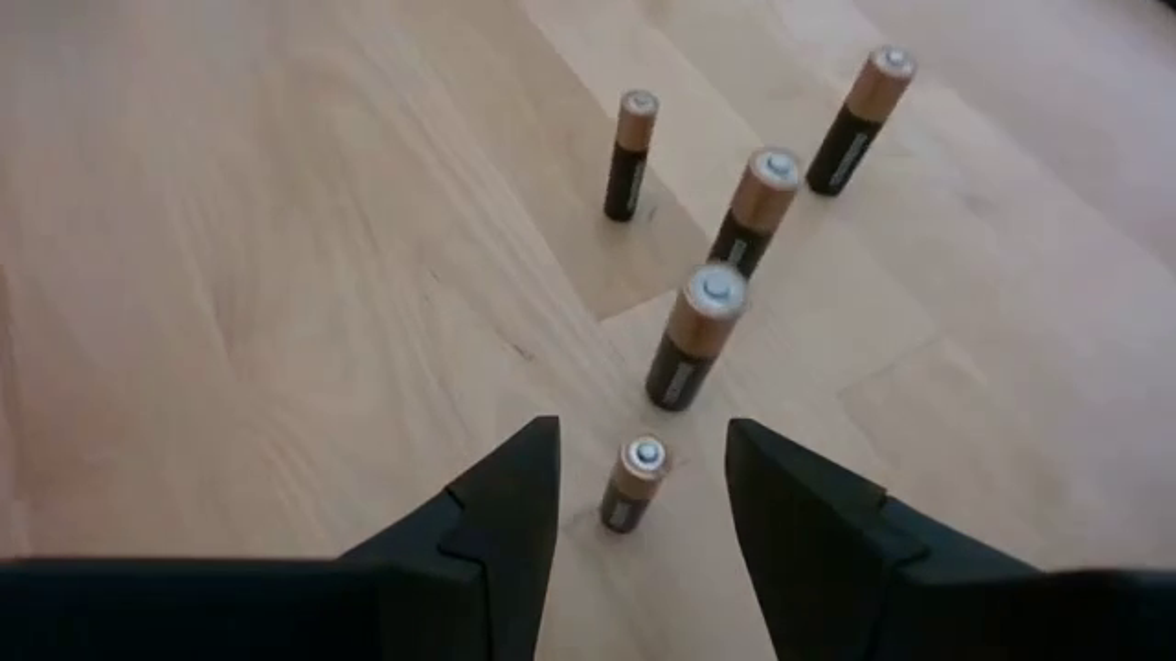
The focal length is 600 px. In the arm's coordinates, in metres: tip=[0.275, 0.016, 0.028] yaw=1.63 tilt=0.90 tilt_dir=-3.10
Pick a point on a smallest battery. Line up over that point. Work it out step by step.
Smallest battery: pixel (644, 461)
Spot straight below the gripper: (651, 438)
Error right in the image ~ -0.001 m
Error up in the image ~ -0.005 m
Image right, in the arm's axes = (cos(yaw), sin(yaw)) = (cos(1.63), sin(1.63)) = (-0.059, 0.998)
Image up, in the arm's axes = (-sin(yaw), cos(yaw)) = (-0.998, -0.059)
Move = error right * image right + error up * image up = -0.001 * (-0.059, 0.998) + (-0.005) * (-0.998, -0.059) = (0.005, -0.001) m
New position = tip + move = (0.275, 0.016) + (0.005, -0.001) = (0.280, 0.015) m
Distance to move = sqrt(0.005**2 + (-0.001)**2) = 0.005 m
Lined up before the move (within 0.02 m)? 0.005 < 0.02, so yes
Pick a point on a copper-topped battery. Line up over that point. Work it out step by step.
Copper-topped battery: pixel (888, 70)
Spot straight below the gripper: (651, 438)
Error right in the image ~ 0.069 m
Error up in the image ~ 0.105 m
Image right, in the arm's axes = (cos(yaw), sin(yaw)) = (cos(1.63), sin(1.63)) = (-0.059, 0.998)
Image up, in the arm's axes = (-sin(yaw), cos(yaw)) = (-0.998, -0.059)
Move = error right * image right + error up * image up = 0.069 * (-0.059, 0.998) + 0.105 * (-0.998, -0.059) = (-0.109, 0.063) m
New position = tip + move = (0.275, 0.016) + (-0.109, 0.063) = (0.166, 0.079) m
Distance to move = sqrt((-0.109)**2 + 0.063**2) = 0.126 m
Lined up before the move (within 0.02 m)? 0.126 >= 0.02, so no
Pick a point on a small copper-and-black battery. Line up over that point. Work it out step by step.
Small copper-and-black battery: pixel (638, 101)
Spot straight below the gripper: (651, 438)
Error right in the image ~ 0.001 m
Error up in the image ~ 0.088 m
Image right, in the arm's axes = (cos(yaw), sin(yaw)) = (cos(1.63), sin(1.63)) = (-0.059, 0.998)
Image up, in the arm's axes = (-sin(yaw), cos(yaw)) = (-0.998, -0.059)
Move = error right * image right + error up * image up = 0.001 * (-0.059, 0.998) + 0.088 * (-0.998, -0.059) = (-0.088, -0.004) m
New position = tip + move = (0.275, 0.016) + (-0.088, -0.004) = (0.187, 0.012) m
Distance to move = sqrt((-0.088)**2 + (-0.004)**2) = 0.088 m
Lined up before the move (within 0.02 m)? 0.088 >= 0.02, so no
